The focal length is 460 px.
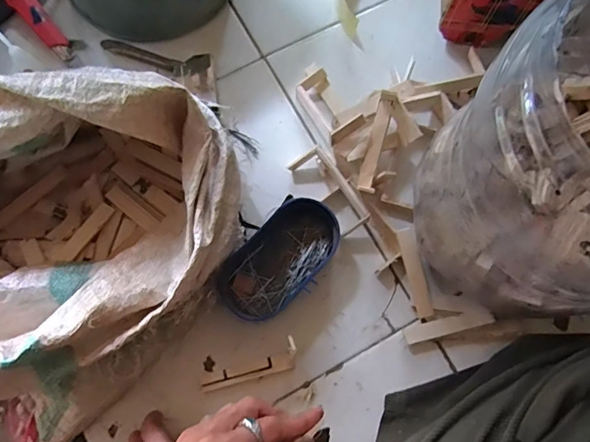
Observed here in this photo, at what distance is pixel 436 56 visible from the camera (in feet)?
2.10

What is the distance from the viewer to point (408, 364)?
1.734 feet

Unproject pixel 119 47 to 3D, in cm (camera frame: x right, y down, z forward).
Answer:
(-23.8, -23.5, 62.4)

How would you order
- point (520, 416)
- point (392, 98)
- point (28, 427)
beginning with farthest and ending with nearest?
point (28, 427) > point (392, 98) > point (520, 416)

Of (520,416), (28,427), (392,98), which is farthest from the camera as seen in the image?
(28,427)

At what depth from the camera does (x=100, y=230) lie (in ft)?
1.79

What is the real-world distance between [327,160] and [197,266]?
22.0 centimetres

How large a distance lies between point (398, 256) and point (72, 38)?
523 millimetres

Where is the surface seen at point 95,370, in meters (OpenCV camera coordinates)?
(-0.214, 0.162, 0.496)

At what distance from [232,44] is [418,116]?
26.7 cm

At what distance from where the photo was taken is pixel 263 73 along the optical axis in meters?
0.62

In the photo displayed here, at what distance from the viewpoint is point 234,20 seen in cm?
63.4

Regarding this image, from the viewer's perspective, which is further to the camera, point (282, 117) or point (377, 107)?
point (282, 117)

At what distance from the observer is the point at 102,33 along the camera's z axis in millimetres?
625

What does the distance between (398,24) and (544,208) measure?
344mm

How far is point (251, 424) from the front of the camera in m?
0.31

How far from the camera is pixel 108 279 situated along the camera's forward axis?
0.44 meters

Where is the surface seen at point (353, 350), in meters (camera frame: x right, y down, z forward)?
(0.068, 0.151, 0.538)

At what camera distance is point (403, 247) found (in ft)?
1.79

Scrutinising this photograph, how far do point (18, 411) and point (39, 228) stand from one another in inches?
9.81

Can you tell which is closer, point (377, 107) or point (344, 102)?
point (377, 107)

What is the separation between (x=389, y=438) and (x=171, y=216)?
34.0 centimetres

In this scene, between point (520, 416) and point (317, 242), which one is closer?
point (520, 416)
